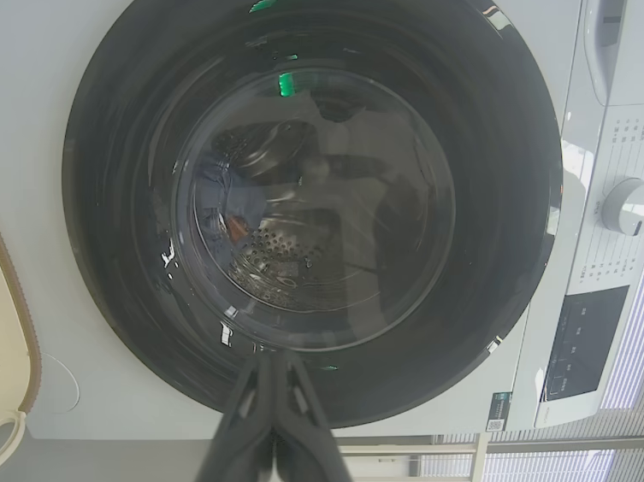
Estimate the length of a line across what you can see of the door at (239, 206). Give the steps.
Real size ≈ 43.1 cm
Endpoints: (65, 206), (558, 206)
Size in the image = 558 - 65 = 493 px
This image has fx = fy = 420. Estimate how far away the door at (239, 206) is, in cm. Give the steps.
Distance = focal length * real size / size in the image = 420 * 43.1 / 493 = 36.7 cm
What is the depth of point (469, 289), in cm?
40.2
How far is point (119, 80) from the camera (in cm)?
33.4
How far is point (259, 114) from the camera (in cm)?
39.0
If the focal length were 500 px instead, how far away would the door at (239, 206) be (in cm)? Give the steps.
Distance = focal length * real size / size in the image = 500 * 43.1 / 493 = 43.7 cm
